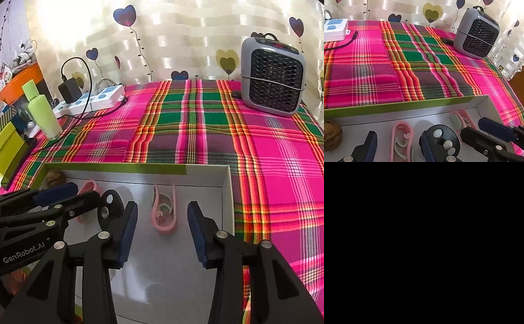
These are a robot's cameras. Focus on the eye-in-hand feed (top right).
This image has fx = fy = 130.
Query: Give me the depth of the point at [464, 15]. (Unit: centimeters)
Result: The camera is 29 cm from the point at [464, 15].
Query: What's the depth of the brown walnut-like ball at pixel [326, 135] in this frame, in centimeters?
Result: That's 8 cm.
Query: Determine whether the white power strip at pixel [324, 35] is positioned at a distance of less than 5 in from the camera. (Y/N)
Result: N
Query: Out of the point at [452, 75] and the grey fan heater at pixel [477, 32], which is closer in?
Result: I'd say the point at [452, 75].
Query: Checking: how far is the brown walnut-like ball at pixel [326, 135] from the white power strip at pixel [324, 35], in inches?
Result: Straight line: 8 in.
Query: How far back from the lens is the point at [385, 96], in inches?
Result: Around 6 in.
